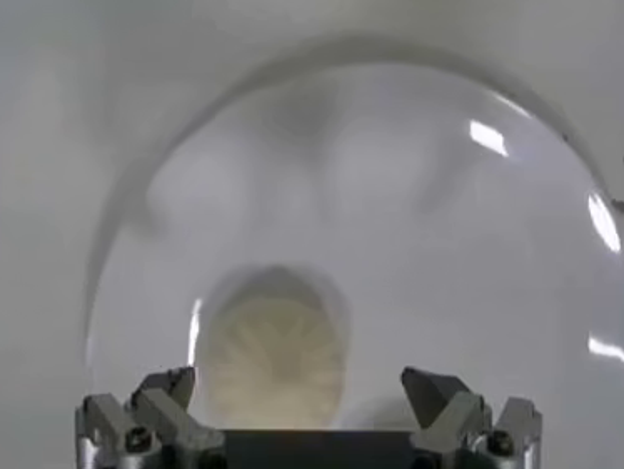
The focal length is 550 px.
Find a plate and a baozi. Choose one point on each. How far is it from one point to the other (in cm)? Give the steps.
Plate: at (402, 191), depth ≈ 31.2 cm
Baozi: at (272, 358), depth ≈ 30.7 cm
Difference across the image ≈ 12.0 cm
Depth difference = 31.2 − 30.7 = 0.5 cm
Distance = √(difference across the image² + depth difference²) = √(12.0² + 0.5²) = 12.0 cm
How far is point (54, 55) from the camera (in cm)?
29.5
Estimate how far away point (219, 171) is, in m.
0.292
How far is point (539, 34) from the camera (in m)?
0.325
